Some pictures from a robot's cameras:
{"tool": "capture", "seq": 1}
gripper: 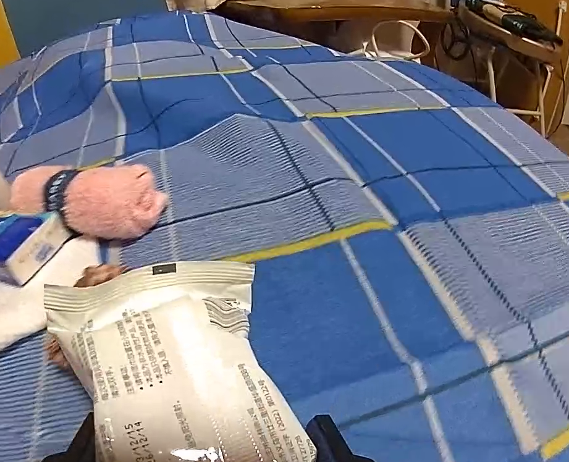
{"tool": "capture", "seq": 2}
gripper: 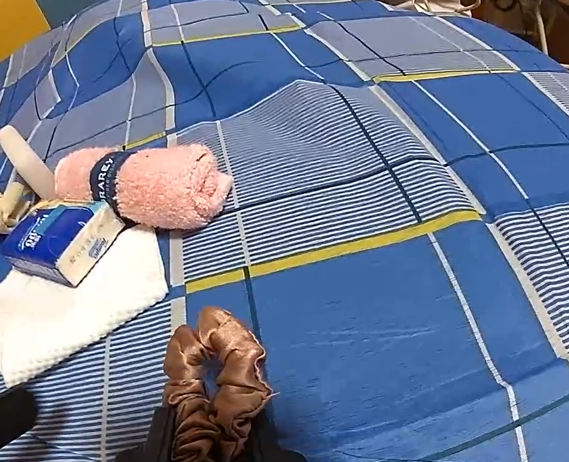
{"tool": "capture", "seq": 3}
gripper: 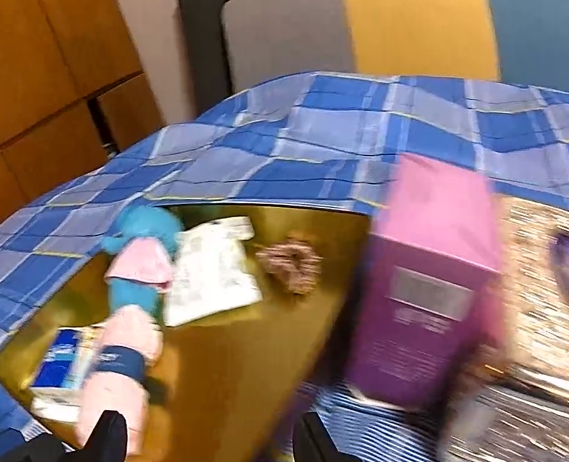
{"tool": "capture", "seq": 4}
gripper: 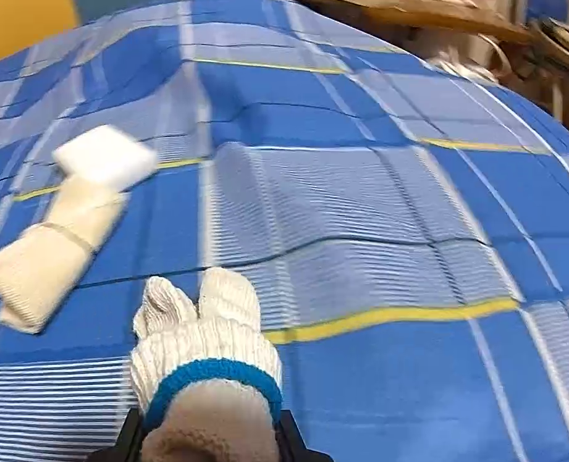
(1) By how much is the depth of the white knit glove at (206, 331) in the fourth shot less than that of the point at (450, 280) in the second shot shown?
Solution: 6.1 cm.
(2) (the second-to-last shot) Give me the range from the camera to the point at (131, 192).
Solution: 64.9 cm.
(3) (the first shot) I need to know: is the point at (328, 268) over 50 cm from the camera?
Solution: No.
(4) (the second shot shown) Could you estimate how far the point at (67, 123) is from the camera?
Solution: 36.2 cm.
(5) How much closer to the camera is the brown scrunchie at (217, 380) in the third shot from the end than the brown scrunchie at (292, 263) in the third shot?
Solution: 22.7 cm.
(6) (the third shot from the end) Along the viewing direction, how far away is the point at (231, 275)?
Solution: 18.9 cm.
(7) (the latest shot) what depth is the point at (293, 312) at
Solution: 17.9 cm.
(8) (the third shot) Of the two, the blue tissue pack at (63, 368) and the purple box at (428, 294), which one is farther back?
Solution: The blue tissue pack.
